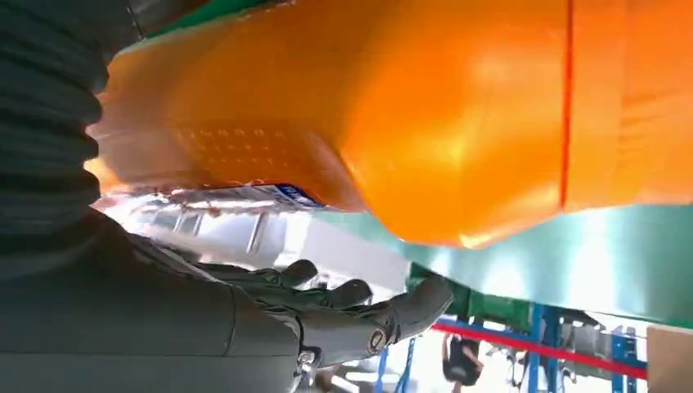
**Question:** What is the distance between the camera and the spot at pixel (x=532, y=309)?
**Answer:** 2.17 m.

